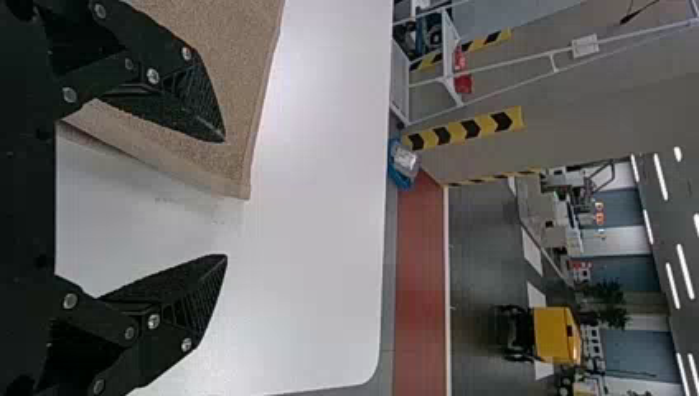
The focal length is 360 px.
In this photo, of point (577,32) and the towel located at (221,155), the one closer to the camera is the towel located at (221,155).
In this photo, of point (467,243) and point (286,312), the one closer to the camera is point (286,312).
In this photo, of point (241,60) and point (177,182), the one closer to the camera is point (177,182).
In this photo, of point (549,183) and point (409,15), the one closer to the camera is point (409,15).
